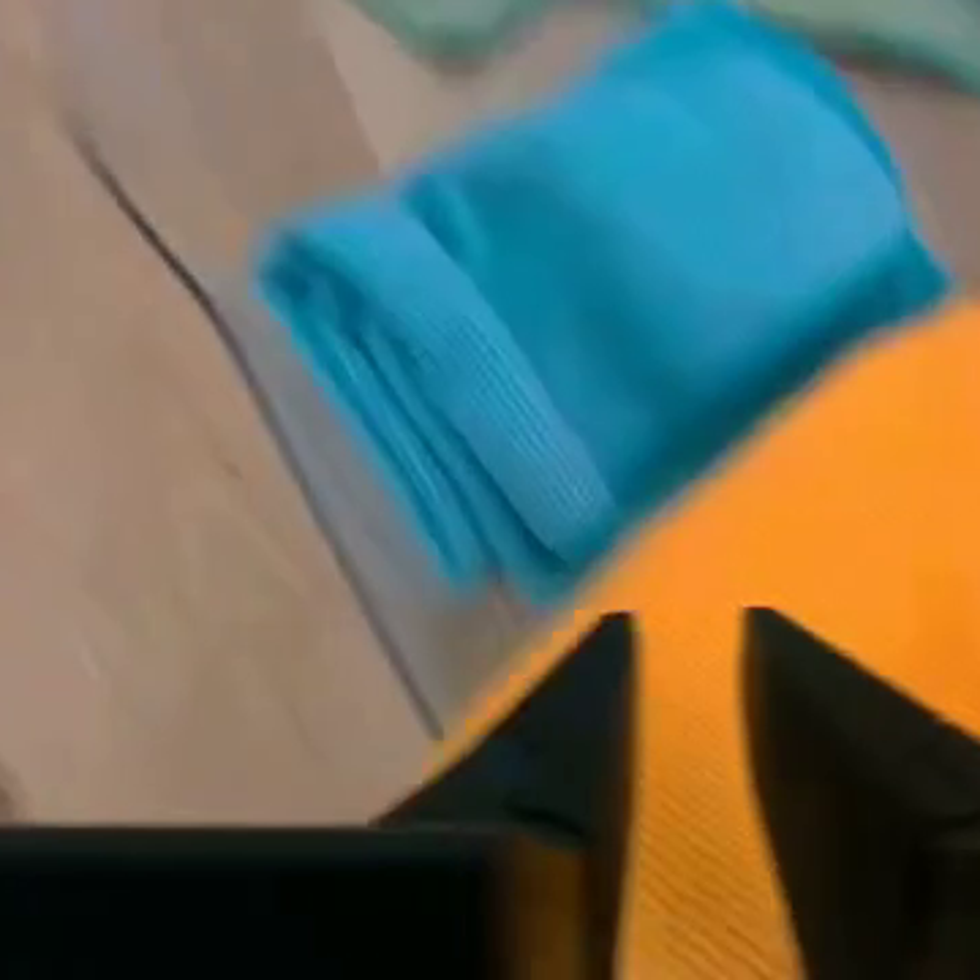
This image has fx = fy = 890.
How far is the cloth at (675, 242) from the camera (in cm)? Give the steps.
True span: about 13.4 cm
Edge pixels: (365, 448), (862, 119)
Span in the image = sqrt((862 - 365)^2 + (448 - 119)^2) = 596 px
Depth = focal length * true span / span in the image = 890 * 13.4 / 596 = 20.0 cm
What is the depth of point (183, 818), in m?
0.23
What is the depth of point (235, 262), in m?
0.25
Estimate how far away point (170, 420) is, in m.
0.24
